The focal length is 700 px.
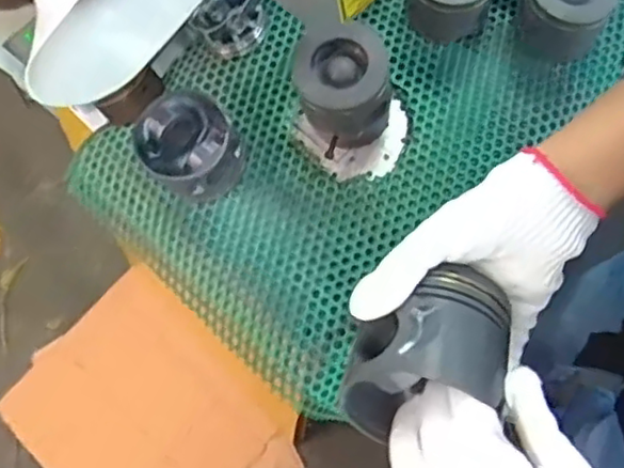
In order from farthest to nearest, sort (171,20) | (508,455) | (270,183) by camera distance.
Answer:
(270,183) → (171,20) → (508,455)

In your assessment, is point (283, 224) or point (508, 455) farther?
point (283, 224)

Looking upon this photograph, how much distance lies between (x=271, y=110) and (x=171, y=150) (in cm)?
11.3

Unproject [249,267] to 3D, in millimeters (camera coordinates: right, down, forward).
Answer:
(-61, 32, 696)

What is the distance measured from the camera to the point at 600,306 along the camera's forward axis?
2.432 feet

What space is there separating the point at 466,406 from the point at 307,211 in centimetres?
37.0

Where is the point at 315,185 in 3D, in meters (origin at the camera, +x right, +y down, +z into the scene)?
(0.004, -0.049, 0.706)

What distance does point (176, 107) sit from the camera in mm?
670

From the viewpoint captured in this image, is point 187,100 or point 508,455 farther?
point 187,100

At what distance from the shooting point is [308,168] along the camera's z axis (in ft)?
2.33

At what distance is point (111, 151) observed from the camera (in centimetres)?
74.2

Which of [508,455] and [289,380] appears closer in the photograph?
[508,455]

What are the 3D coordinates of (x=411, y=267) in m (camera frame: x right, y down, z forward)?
(0.056, 0.019, 0.390)

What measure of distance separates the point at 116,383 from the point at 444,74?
1048 millimetres

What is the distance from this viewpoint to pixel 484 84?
2.316ft

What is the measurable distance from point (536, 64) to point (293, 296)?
346 mm

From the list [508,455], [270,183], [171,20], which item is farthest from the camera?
[270,183]

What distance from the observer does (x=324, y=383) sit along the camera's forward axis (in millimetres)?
666

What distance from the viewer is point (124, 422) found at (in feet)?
4.83

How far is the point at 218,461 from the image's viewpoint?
4.669 ft

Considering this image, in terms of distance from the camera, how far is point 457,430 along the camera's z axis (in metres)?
0.36

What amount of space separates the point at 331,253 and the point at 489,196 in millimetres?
308

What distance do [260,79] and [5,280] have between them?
1071mm
